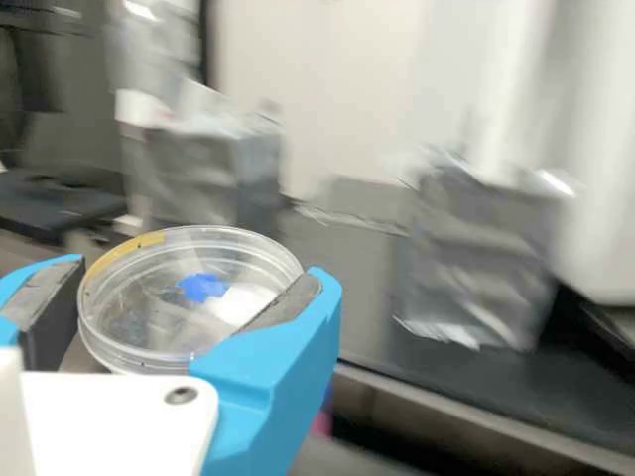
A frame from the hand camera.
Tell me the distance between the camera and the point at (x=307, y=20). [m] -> 1.00 m.
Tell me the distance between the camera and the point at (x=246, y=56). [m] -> 1.09 m.
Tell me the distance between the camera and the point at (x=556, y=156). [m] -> 0.32 m.
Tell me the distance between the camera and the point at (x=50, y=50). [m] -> 0.42 m.
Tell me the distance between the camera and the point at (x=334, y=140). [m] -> 1.04 m.
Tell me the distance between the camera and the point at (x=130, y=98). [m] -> 0.33 m.
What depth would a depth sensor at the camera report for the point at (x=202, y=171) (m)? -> 0.35 m.
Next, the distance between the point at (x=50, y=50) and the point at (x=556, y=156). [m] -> 0.46 m.
